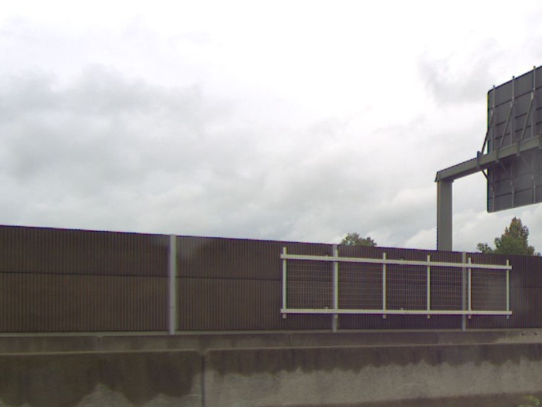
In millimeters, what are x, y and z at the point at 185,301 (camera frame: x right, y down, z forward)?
(-2872, 3300, 25034)

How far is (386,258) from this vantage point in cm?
2721

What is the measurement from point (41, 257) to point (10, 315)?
6.34 feet

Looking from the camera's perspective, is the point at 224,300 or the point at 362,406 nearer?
the point at 362,406

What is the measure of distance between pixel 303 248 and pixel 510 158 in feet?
28.8

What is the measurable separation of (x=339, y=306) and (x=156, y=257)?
22.1ft

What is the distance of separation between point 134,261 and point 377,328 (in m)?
8.67

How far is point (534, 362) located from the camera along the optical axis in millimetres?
8861

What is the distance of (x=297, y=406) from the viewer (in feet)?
25.3

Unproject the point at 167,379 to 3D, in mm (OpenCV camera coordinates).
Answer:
(-1041, 1745, 7397)

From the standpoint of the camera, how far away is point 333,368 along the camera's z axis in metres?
7.93

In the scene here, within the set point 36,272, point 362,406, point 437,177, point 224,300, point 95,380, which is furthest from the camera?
point 437,177

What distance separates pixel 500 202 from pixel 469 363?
19566 millimetres

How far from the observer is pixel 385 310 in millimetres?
27379

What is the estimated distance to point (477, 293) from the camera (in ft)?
93.9

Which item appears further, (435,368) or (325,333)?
(325,333)

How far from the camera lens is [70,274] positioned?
24045 mm

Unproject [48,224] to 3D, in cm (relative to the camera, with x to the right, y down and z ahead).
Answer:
(-681, 74, 2401)

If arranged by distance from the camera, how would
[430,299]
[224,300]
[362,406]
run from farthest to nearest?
[430,299] → [224,300] → [362,406]

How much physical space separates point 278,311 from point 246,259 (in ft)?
7.11

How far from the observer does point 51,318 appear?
23708mm

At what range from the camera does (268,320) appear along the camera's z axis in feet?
84.6

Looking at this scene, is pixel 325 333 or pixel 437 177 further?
pixel 437 177
